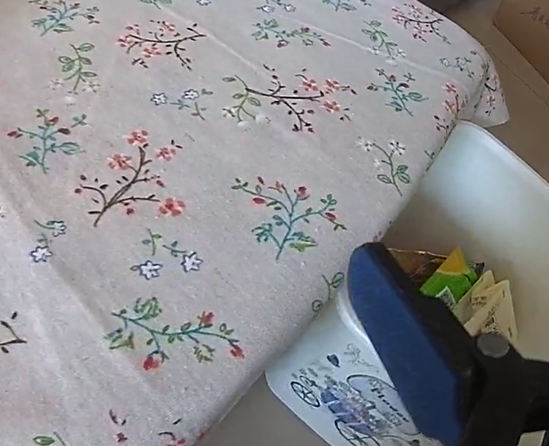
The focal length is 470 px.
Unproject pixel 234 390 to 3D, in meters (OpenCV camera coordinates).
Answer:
(-0.013, 0.069, 0.185)

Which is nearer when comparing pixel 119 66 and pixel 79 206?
pixel 79 206

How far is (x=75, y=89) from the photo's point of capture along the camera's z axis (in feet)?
0.776

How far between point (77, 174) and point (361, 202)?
5.64 inches

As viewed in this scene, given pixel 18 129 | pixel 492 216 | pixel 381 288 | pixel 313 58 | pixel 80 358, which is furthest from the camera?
pixel 492 216

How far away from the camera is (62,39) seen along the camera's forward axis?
10.01 inches

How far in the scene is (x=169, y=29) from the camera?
281 millimetres

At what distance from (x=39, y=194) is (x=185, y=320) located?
9.0 centimetres

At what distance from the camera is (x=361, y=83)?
0.965 feet

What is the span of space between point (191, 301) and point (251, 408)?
32.5cm

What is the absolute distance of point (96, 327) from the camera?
0.178 meters

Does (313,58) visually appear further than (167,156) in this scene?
Yes

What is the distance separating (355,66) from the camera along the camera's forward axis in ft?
0.987

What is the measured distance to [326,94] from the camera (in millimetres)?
280

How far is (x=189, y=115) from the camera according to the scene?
0.246m

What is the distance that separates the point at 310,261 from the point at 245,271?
1.21 inches

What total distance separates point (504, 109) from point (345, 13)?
0.191m

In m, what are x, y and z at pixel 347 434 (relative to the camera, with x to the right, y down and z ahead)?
(0.077, 0.200, 0.412)

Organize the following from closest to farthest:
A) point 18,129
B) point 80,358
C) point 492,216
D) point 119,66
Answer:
point 80,358 < point 18,129 < point 119,66 < point 492,216

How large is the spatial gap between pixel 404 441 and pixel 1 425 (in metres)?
0.298

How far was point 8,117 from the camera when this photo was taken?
0.707 feet

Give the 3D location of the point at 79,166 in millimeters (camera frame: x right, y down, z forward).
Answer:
(-94, -26, 214)

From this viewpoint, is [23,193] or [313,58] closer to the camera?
[23,193]
